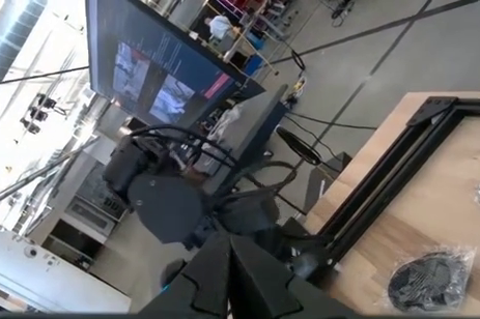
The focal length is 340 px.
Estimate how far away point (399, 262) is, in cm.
47.0
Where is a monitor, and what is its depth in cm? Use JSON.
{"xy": [158, 73], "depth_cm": 95.4}
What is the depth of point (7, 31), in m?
3.133
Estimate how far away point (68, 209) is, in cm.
459.4
